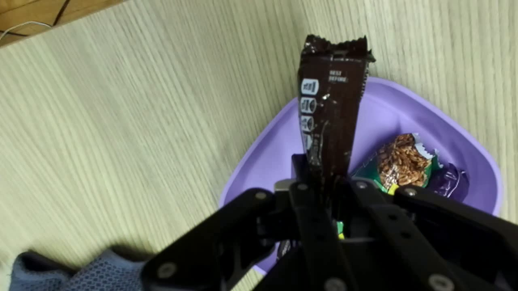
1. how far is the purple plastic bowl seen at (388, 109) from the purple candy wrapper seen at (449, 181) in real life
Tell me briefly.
Best guess: 6.5 centimetres.
